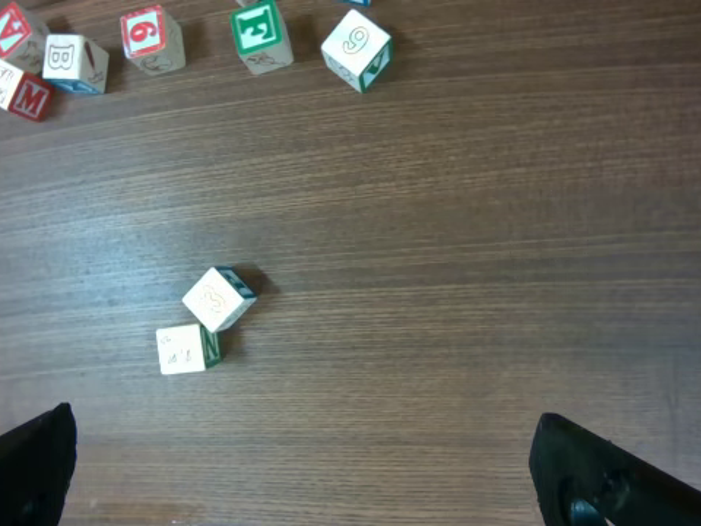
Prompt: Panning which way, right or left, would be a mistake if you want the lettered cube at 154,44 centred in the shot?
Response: right

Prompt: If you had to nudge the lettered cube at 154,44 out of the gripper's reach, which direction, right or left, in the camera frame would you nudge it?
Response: left

